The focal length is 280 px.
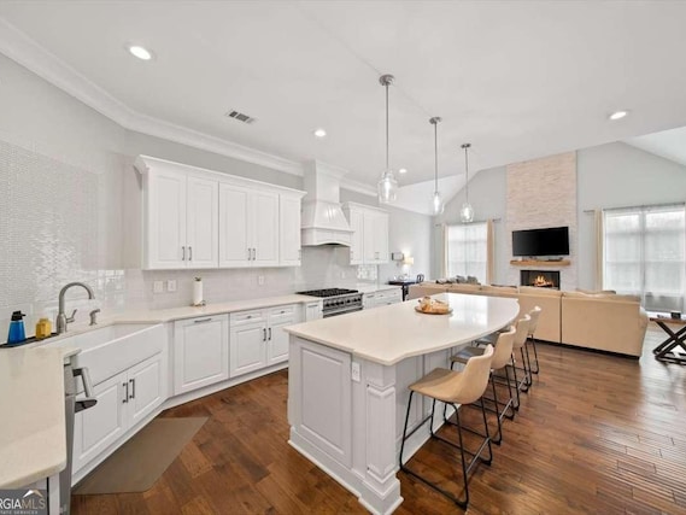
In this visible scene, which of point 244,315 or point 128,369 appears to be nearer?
point 128,369

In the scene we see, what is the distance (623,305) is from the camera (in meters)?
3.59

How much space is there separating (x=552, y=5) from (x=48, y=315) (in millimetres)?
3954

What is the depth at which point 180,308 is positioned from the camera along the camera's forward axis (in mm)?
3188

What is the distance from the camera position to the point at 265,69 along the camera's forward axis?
223 cm

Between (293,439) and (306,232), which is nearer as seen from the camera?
(293,439)

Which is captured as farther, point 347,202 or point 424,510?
point 347,202

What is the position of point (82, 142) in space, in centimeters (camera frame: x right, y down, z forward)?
(-220, -97, 251)

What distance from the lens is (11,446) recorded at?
75 cm

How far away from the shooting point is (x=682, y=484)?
5.39 ft

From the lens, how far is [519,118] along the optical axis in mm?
2868

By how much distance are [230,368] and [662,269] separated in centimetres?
858

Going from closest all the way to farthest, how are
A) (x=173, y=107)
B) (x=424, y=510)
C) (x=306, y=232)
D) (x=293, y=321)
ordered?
(x=424, y=510) → (x=173, y=107) → (x=293, y=321) → (x=306, y=232)

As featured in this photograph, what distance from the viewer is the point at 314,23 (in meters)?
1.78

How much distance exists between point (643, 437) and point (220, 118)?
4692 mm

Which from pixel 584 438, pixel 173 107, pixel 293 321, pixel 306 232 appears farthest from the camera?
pixel 306 232

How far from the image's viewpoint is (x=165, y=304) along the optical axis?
314 centimetres

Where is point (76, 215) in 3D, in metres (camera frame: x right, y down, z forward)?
(-2.19, -0.35, 2.45)

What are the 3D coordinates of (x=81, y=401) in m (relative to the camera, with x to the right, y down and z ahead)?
(-1.08, 0.60, 1.23)

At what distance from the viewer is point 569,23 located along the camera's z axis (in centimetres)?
170

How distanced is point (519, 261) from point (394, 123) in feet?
19.8

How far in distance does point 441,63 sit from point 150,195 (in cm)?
285

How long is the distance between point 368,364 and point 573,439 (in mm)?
1858
